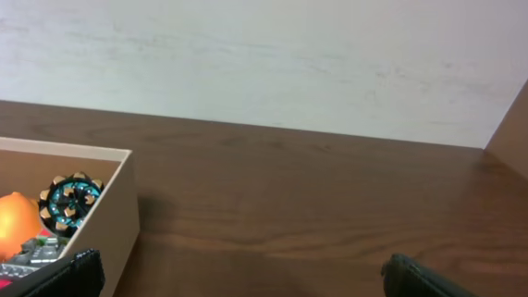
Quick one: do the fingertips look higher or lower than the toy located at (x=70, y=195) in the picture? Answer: lower
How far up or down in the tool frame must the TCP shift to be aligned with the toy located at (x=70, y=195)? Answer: down: 4.3 centimetres
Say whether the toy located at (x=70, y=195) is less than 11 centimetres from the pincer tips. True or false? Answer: false
